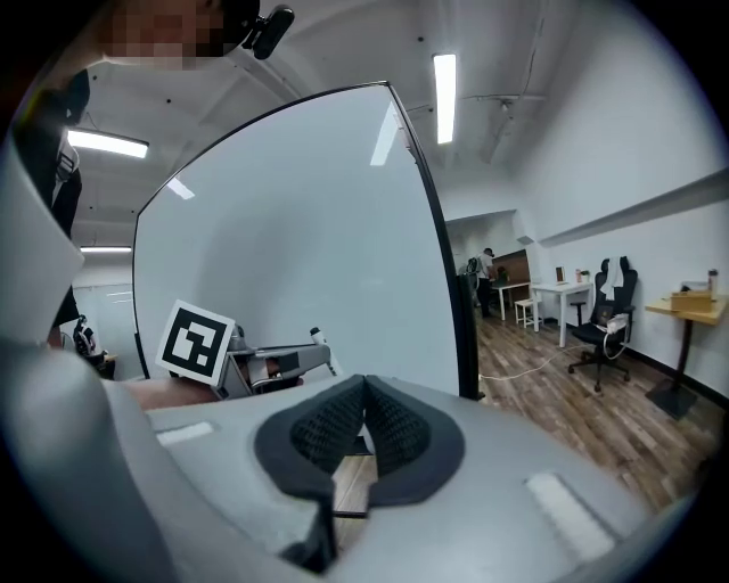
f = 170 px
Q1. Would pixel column 279, row 295 be farther from the viewpoint than pixel column 498, row 287?
A1. No

Q2. Is pixel column 498, row 210 nearer the camera than pixel column 466, row 350 is?
A2. No

Q3. What's the camera's distance to pixel column 467, row 244?
A3. 3356 mm

Q4. Under 600 mm from the camera, pixel column 428, row 350?
A4. Yes

Q5. Can you tell how far pixel column 350, row 216 is from the camera?
A5. 309 mm

Q6. I need the actual distance from pixel column 498, row 210 to pixel column 350, row 216, not the on-screen one.
A6. 3573 mm

Q7. What is the Euclidean distance between pixel column 467, row 244 and pixel column 428, row 350?
A7. 3874 mm

